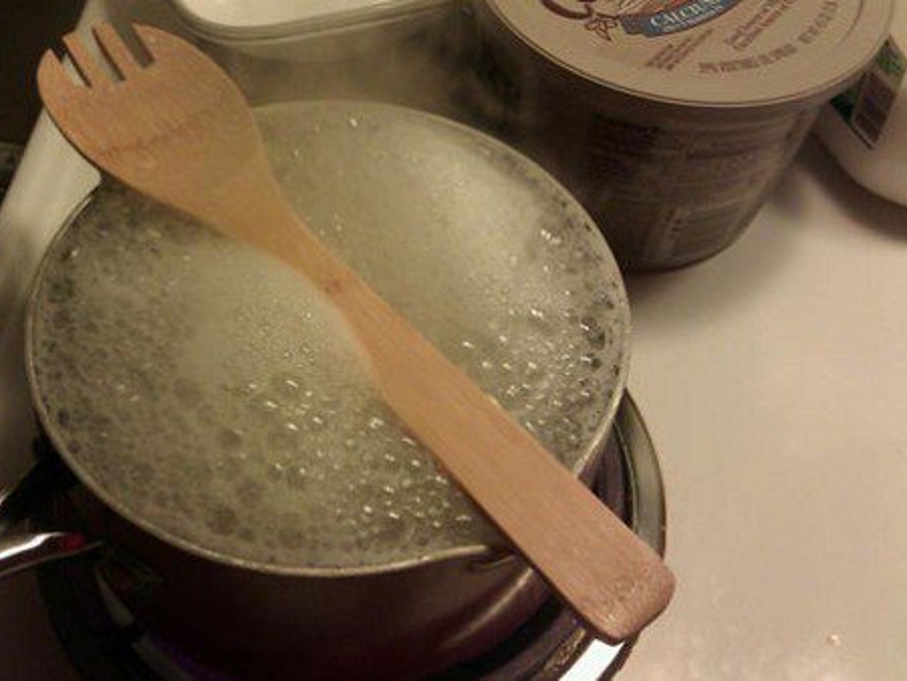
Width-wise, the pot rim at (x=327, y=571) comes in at 19.2 centimeters.
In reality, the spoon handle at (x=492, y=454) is 2.6 centimeters wide.
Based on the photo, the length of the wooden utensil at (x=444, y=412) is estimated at 27.6 centimeters.
